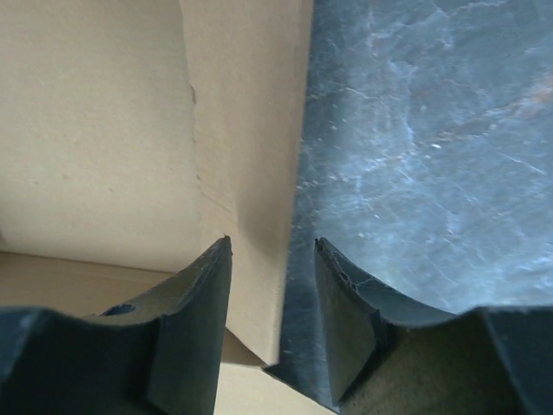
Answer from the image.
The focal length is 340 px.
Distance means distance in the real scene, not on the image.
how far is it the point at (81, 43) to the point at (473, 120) 20.2 cm.
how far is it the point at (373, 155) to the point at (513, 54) 7.6 cm.
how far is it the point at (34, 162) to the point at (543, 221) 30.5 cm.
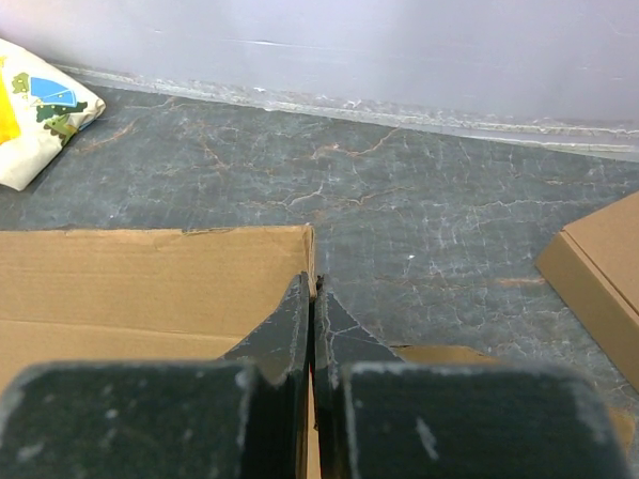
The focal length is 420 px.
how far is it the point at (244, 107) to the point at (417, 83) 22.1 cm.
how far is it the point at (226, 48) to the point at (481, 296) 37.8 cm.
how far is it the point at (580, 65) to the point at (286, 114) 31.1 cm.
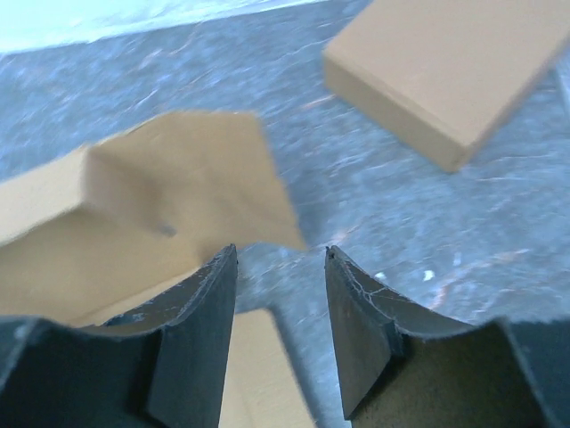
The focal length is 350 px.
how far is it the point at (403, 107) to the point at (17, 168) 47.8 cm.
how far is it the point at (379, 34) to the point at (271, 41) 15.8 cm.
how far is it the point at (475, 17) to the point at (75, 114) 49.6 cm.
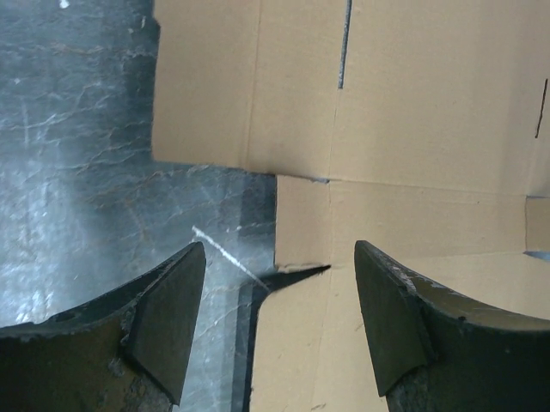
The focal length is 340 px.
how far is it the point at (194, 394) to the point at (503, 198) 32.7 cm.
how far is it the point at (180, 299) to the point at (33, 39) 13.2 cm.
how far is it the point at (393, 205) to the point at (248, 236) 12.1 cm.
